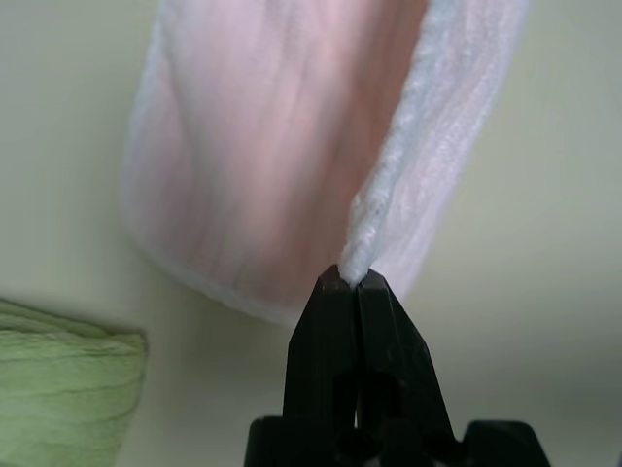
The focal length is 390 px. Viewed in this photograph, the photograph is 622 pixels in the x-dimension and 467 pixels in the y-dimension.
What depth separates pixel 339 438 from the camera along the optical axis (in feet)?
0.197

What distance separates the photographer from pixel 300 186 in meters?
0.182

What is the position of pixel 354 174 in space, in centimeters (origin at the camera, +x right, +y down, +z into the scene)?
(1.9, -2.8, 17.2)

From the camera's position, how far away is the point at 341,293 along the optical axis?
0.095 m

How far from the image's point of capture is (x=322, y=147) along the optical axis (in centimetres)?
17.9

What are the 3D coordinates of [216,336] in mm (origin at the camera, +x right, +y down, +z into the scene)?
(-47, 49, 191)

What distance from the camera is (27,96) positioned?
0.572 feet

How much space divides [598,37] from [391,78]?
0.399ft

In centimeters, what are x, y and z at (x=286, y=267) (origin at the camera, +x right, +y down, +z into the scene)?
(-1.2, 1.5, 18.7)

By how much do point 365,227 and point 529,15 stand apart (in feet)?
0.524

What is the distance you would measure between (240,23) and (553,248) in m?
0.188

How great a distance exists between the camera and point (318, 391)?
0.232 ft

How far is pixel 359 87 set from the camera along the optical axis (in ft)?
0.569

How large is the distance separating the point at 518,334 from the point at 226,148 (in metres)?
0.175

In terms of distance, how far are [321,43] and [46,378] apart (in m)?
0.184

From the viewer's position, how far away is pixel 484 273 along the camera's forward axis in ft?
0.641

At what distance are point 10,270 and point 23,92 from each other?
0.083 metres

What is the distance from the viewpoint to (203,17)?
0.567ft
